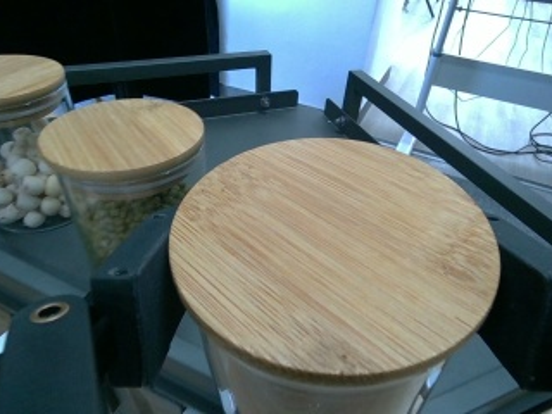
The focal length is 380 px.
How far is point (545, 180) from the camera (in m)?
1.597
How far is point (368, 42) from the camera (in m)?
1.536
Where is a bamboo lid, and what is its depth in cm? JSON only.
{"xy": [335, 256], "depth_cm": 6.1}
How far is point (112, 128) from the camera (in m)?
0.161
